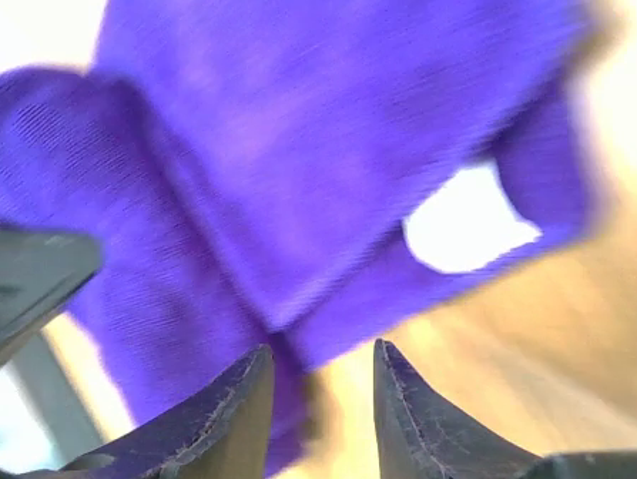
Operator: How far is the point at (498, 171) from where the picture was taken? Measure in inches. No need to be exact.
Robot: The point at (498, 171) appears at a camera distance of 5 inches.
Operator: How far is the point at (565, 22) from where the picture was taken? Measure in inches. No need to be exact.
Robot: The point at (565, 22) appears at a camera distance of 4 inches.
Operator: How far is the point at (469, 26) from where the picture was taken? Measure in inches. No need to be exact.
Robot: The point at (469, 26) appears at a camera distance of 5 inches.
Operator: How far is the point at (297, 476) from where the picture was taken? Measure in inches. No need to be exact.
Robot: The point at (297, 476) appears at a camera distance of 10 inches.
